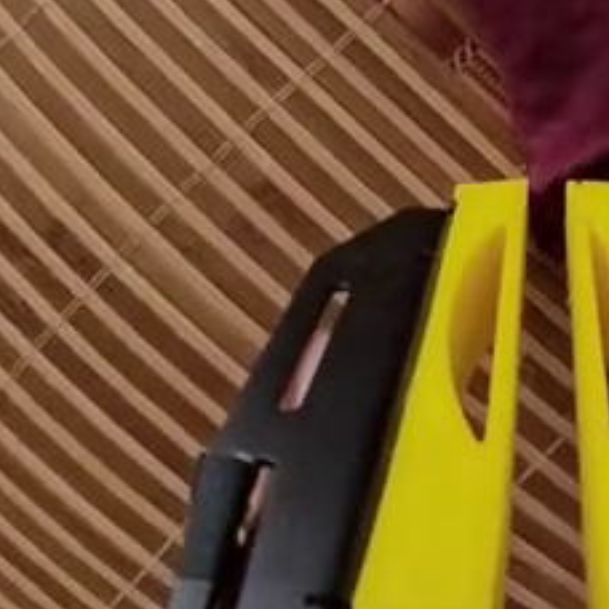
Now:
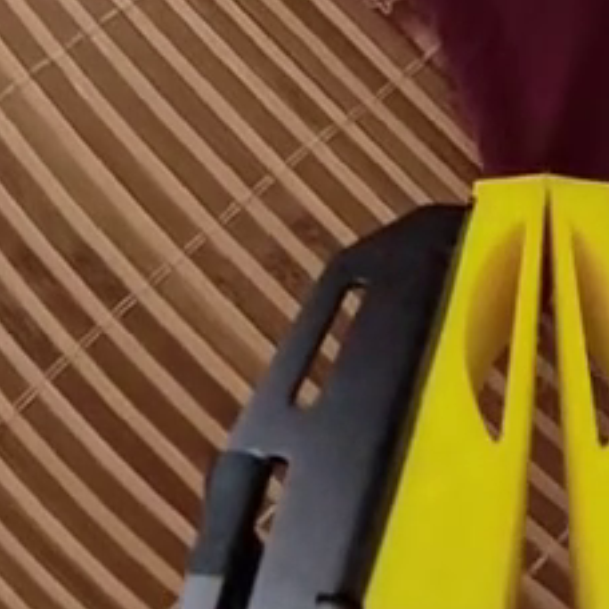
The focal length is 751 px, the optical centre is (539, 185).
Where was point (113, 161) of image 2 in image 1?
[78, 135]
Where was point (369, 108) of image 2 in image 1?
[328, 61]
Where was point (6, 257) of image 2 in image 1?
out of view
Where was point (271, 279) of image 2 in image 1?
[235, 245]
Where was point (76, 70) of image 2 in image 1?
[35, 45]
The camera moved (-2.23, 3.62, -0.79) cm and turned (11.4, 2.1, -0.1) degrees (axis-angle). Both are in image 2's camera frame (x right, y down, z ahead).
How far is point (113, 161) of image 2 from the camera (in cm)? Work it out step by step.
Match in image 1: (78, 135)
Lens distortion: too large to triangulate
Depth by eye ≈ 23.0 cm
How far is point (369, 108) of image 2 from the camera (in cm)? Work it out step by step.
Match in image 1: (328, 61)
Lens distortion: too large to triangulate
Depth by eye ≈ 26.2 cm
